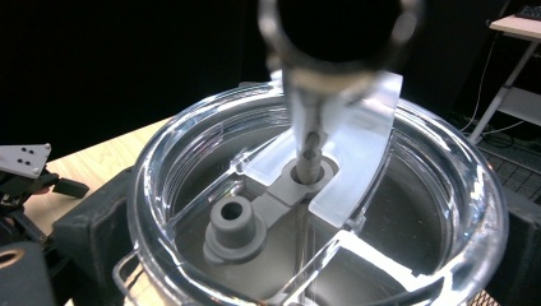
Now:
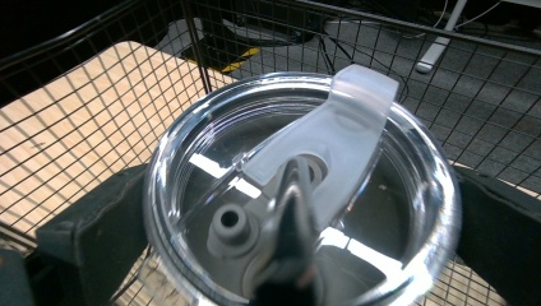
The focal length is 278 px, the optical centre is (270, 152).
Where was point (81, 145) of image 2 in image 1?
hidden
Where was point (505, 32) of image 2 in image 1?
[530, 147]
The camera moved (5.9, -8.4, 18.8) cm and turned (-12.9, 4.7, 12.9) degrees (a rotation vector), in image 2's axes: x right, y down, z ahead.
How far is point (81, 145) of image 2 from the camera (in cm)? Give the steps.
Same point in image 1: hidden, so can't triangulate
Depth ≈ 33.4 cm
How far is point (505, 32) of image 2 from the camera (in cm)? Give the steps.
Same point in image 1: (530, 147)
Lens distortion: small
Without the rotation = (530, 147) rotated by (12.9, -4.7, -12.9) degrees = (488, 31)
Disparity in x = 488 − 505 = -17 px
Pixels from centre = 488 − 270 = 218 px
Depth = (focal length × move right − pixels from centre × move ahead) / disparity = (278 × 5.9 − 218 × 18.8) / (-17) = (1640.2 − 4098.4) / (-17) = -2458.2 / (-17) = 144.6 cm
